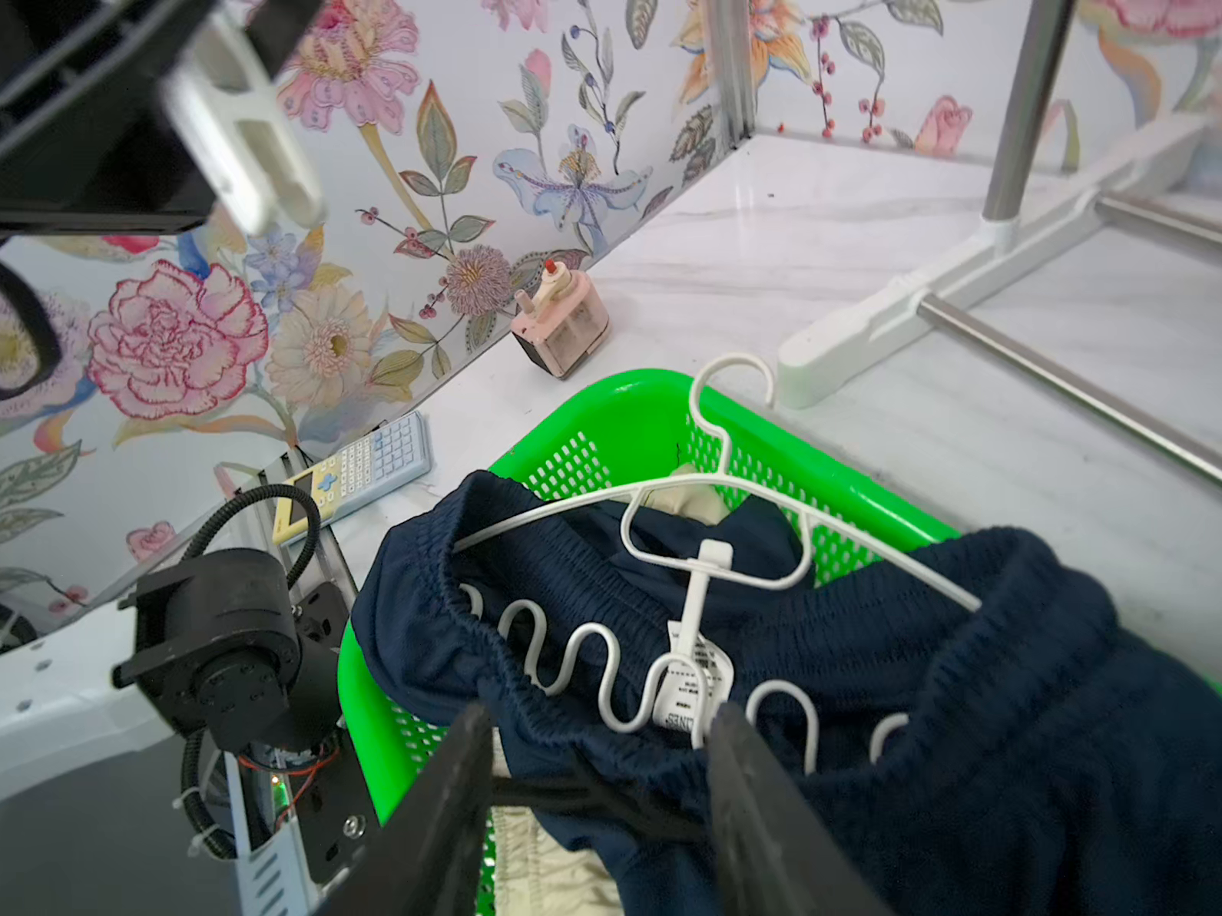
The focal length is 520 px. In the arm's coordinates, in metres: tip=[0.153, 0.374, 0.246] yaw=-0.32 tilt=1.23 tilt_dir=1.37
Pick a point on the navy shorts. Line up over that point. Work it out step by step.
Navy shorts: at (993, 701)
Going straight down, the gripper lands at: (698, 833)
Error right in the picture ~ 0.093 m
Error up in the picture ~ 0.025 m
Picture right, in the arm's axes = (cos(yaw), sin(yaw)) = (cos(-0.32), sin(-0.32)) = (0.949, -0.315)
Picture up, in the arm's axes = (-sin(yaw), cos(yaw)) = (0.315, 0.949)
Move = error right * picture right + error up * picture up = 0.093 * (0.949, -0.315) + 0.025 * (0.315, 0.949) = (0.096, -0.006) m
New position = tip + move = (0.153, 0.374) + (0.096, -0.006) = (0.249, 0.368) m
Length of the move = sqrt(0.096**2 + (-0.006)**2) = 0.096 m
Lined up to begin with (within 0.02 m)? 0.096 >= 0.02, so no
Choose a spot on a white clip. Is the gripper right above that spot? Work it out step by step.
White clip: at (250, 160)
Going straight down, the gripper lands at: (698, 833)
Error right in the picture ~ -0.061 m
Error up in the picture ~ 0.097 m
Picture right, in the arm's axes = (cos(yaw), sin(yaw)) = (cos(-0.32), sin(-0.32)) = (0.949, -0.315)
Picture up, in the arm's axes = (-sin(yaw), cos(yaw)) = (0.315, 0.949)
Move = error right * picture right + error up * picture up = -0.061 * (0.949, -0.315) + 0.097 * (0.315, 0.949) = (-0.027, 0.111) m
New position = tip + move = (0.153, 0.374) + (-0.027, 0.111) = (0.126, 0.485) m
Length of the move = sqrt((-0.027)**2 + 0.111**2) = 0.114 m
Lined up (within 0.02 m)? 0.114 >= 0.02, so no
